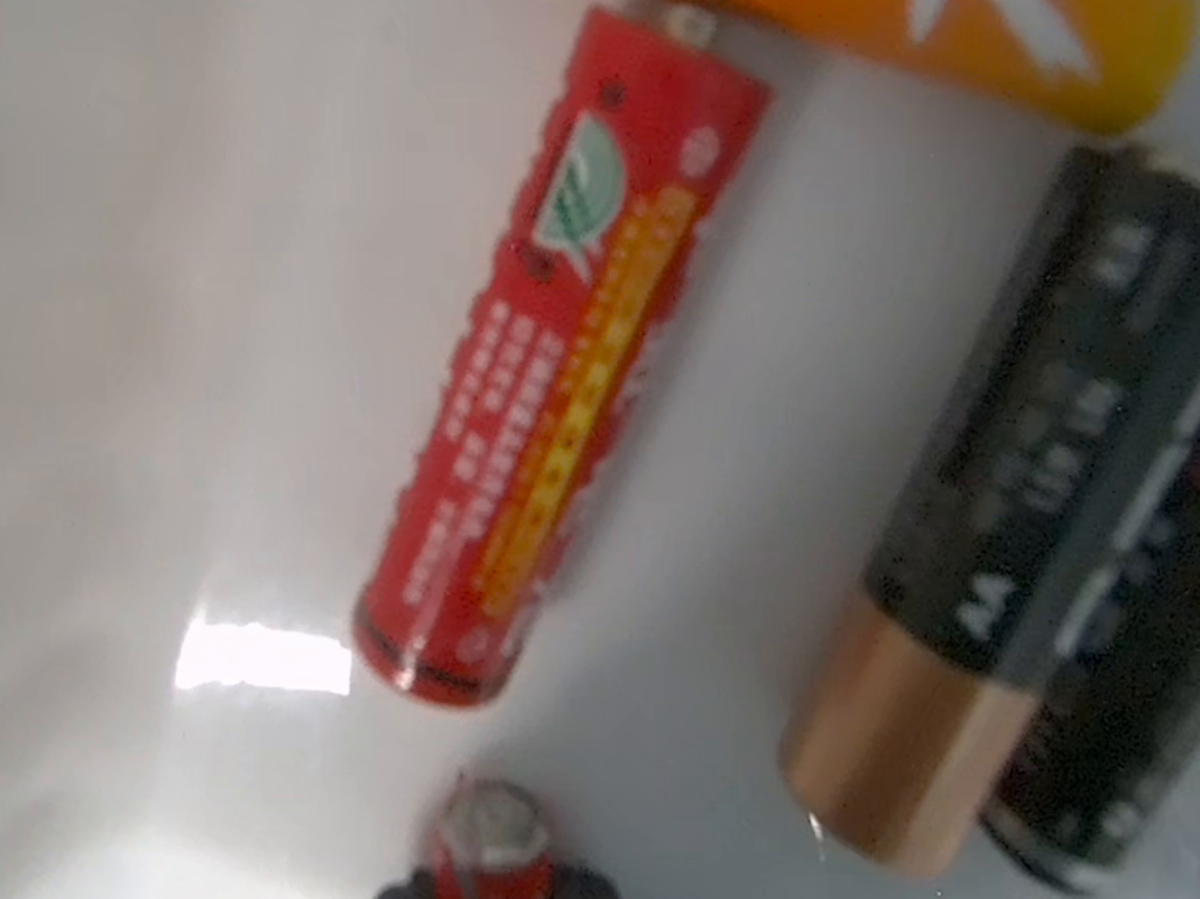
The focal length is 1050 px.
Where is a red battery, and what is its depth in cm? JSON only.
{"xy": [658, 111], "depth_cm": 6.9}
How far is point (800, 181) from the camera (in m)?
0.08
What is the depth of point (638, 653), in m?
0.09
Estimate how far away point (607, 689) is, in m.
0.09
